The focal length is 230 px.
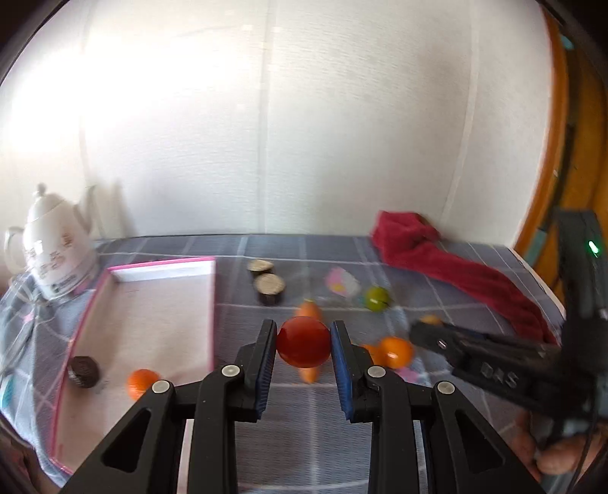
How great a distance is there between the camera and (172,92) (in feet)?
0.856

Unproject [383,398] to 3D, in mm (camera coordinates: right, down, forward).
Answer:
(26, 42, 62)

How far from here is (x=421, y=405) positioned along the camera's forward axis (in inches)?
2.37

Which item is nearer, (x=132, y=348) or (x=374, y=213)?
(x=132, y=348)

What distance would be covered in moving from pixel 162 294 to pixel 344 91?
0.415m

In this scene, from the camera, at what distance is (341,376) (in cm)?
8.1

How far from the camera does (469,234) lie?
48.1 cm

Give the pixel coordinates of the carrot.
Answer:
[310, 310]

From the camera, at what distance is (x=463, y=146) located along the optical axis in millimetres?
349

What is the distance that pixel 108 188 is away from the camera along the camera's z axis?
1.104 ft

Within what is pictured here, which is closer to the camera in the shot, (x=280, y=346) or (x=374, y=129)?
(x=280, y=346)

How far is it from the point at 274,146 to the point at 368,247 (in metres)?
0.245

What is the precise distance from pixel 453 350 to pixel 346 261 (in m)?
0.286

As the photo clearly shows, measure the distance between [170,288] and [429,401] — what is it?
33.0 cm

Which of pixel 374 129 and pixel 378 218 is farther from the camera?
pixel 378 218

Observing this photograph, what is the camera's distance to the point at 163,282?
0.303 m

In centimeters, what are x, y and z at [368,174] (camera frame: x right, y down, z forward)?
(11.9, -16.2, 38.7)

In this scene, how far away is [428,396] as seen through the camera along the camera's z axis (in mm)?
63
